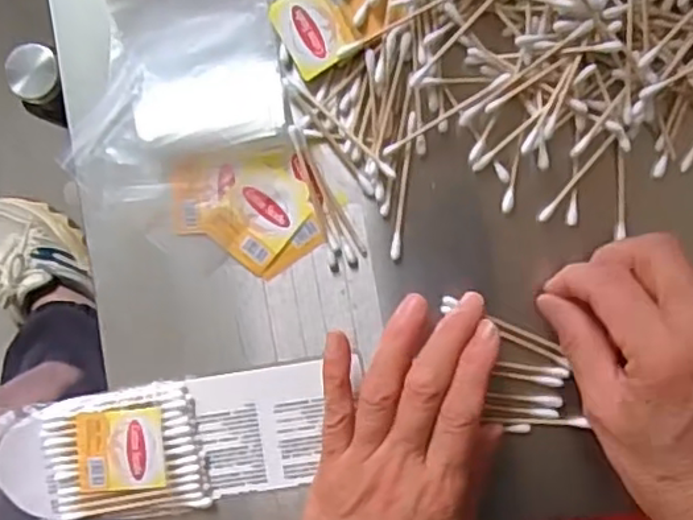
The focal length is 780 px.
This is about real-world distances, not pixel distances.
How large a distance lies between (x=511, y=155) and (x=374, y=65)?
7.9 centimetres

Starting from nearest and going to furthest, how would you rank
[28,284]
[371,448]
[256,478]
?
[371,448], [256,478], [28,284]

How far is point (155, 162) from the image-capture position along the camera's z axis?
39.3 centimetres

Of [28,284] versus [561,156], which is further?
[28,284]

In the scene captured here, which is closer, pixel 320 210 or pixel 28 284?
pixel 320 210

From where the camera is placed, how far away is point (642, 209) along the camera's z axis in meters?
0.377

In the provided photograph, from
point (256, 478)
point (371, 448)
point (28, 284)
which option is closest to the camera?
point (371, 448)

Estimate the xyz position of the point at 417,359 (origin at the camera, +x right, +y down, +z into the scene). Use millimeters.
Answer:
(33, 46, 358)

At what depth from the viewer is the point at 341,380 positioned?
1.211 ft

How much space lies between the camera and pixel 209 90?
0.387 metres

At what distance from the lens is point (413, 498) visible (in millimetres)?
348

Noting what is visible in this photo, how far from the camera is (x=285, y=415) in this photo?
393 millimetres

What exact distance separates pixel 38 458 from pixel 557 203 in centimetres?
28.7

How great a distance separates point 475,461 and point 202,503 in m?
0.139

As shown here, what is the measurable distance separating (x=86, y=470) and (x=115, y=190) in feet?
0.464

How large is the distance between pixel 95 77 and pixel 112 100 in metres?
0.016

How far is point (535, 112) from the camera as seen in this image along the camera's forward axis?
37.5cm

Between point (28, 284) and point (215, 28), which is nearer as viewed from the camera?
point (215, 28)

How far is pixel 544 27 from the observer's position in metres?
0.366

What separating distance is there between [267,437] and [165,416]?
0.052m

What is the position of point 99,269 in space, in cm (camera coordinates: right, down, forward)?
(-12.7, 0.5, 40.3)

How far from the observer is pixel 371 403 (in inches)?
13.96

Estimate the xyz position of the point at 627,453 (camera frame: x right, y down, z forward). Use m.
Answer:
(0.113, 0.078, 0.314)
